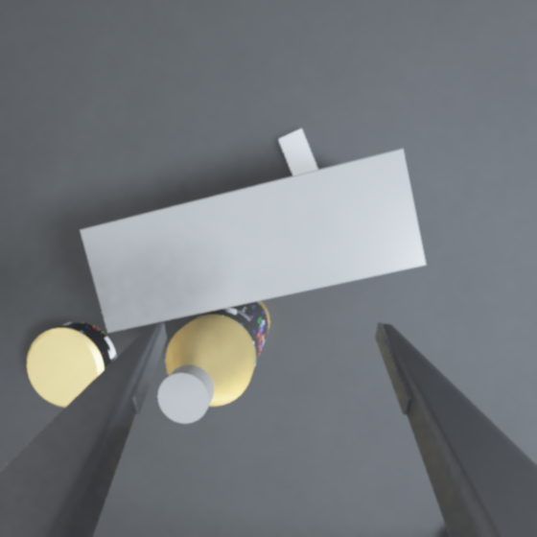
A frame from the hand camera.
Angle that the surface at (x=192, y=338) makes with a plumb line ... 28°
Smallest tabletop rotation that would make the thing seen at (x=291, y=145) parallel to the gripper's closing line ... 67°
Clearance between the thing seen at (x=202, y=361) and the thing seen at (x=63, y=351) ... 4.3 inches
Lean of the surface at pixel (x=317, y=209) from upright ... 90°
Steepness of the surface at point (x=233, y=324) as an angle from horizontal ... 89°
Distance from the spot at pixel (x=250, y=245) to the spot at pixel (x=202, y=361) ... 3.2 inches
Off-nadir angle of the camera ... 8°
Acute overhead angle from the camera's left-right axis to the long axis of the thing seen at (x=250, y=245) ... 13°
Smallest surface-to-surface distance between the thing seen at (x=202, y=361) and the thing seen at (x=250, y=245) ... 0.2 inches
